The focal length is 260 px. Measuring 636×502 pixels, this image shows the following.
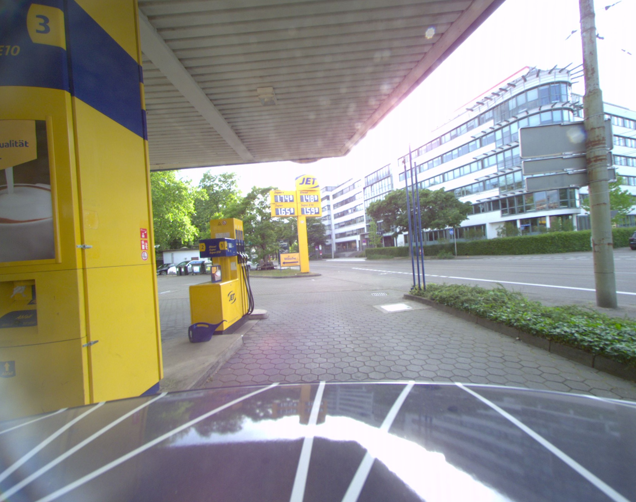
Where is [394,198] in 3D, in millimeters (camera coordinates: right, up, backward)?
(9750, 6551, -32906)

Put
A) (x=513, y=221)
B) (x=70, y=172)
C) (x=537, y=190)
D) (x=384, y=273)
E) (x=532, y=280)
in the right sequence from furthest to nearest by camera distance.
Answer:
(x=513, y=221)
(x=384, y=273)
(x=532, y=280)
(x=537, y=190)
(x=70, y=172)

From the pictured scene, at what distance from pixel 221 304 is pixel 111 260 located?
2614 millimetres

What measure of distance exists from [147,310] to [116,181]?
1271mm

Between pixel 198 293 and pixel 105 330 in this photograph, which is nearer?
pixel 105 330

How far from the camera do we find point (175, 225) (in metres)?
35.0

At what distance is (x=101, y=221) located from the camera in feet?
7.42

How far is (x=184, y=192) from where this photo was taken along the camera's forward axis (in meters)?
35.8

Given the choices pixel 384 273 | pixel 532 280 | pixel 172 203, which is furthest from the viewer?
pixel 172 203

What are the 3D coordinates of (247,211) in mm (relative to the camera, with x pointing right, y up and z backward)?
(-7641, 4317, -29121)

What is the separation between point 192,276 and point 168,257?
38.7 ft

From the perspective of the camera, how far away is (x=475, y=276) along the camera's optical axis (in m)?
14.1

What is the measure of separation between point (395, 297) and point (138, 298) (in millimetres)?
8544

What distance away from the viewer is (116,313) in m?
2.34

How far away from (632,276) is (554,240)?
15.7m

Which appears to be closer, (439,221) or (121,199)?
(121,199)

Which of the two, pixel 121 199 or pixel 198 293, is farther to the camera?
pixel 198 293

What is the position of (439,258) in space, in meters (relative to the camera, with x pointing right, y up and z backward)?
(14.11, -0.82, -30.33)

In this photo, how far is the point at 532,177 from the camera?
617cm

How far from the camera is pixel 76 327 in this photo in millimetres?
1984

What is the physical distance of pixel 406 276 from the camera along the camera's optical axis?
664 inches

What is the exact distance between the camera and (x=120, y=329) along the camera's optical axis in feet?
7.76

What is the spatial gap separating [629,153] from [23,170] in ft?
219
